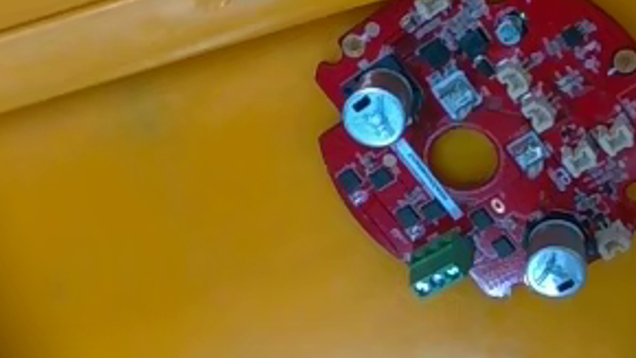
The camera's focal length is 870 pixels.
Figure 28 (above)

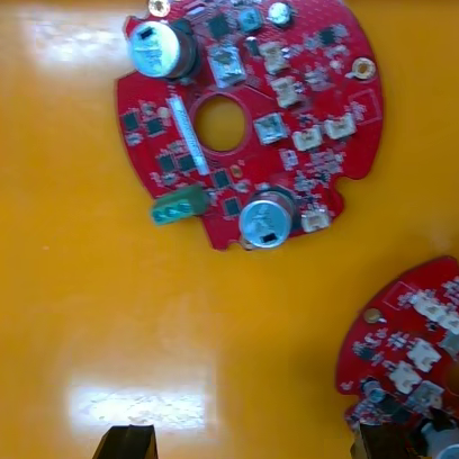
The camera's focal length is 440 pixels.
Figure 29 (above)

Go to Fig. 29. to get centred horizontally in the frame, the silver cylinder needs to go right.
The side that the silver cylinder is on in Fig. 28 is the right.
